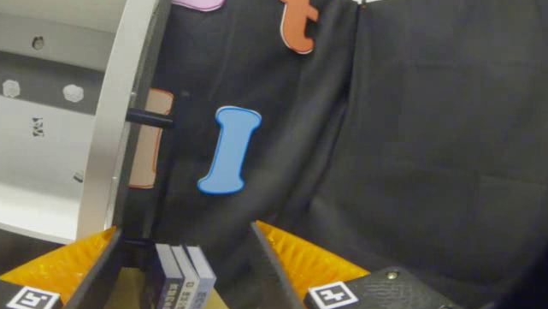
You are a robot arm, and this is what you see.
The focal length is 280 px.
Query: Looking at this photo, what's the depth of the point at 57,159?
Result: Approximately 494 mm.
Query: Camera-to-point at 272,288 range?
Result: Roughly 106 mm from the viewpoint.
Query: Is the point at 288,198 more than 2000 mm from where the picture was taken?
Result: No
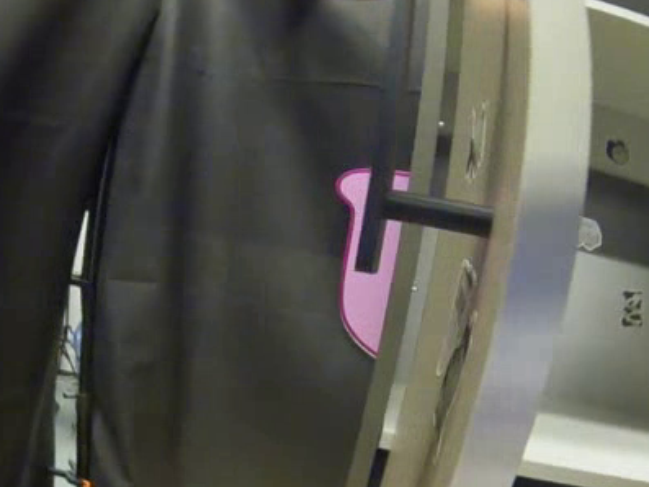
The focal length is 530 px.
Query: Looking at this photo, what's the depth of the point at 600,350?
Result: Approximately 582 mm.
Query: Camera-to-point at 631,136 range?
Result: Roughly 600 mm from the viewpoint.
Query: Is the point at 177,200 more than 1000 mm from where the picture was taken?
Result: No
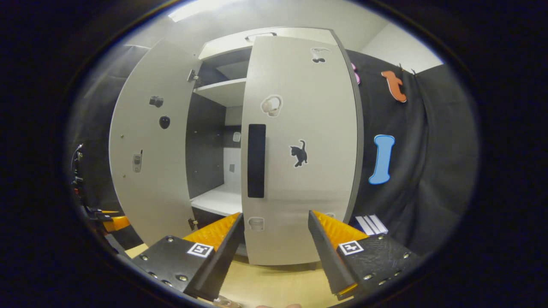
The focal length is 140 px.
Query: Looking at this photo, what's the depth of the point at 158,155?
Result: Approximately 265 mm.
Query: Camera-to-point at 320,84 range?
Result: Roughly 253 mm from the viewpoint.
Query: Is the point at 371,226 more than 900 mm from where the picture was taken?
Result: No
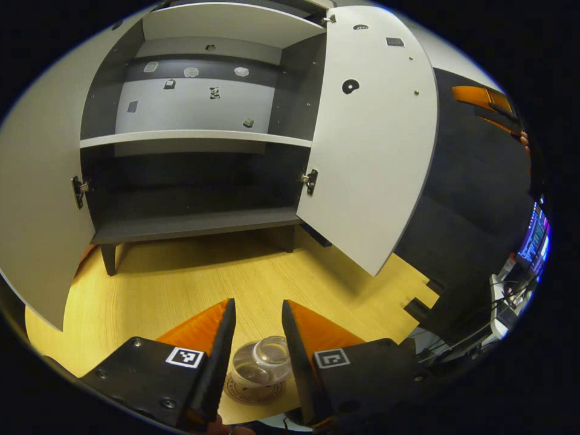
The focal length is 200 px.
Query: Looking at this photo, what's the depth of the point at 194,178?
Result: Approximately 492 mm.
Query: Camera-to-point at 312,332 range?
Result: Roughly 94 mm from the viewpoint.
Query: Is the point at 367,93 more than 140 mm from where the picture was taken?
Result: Yes
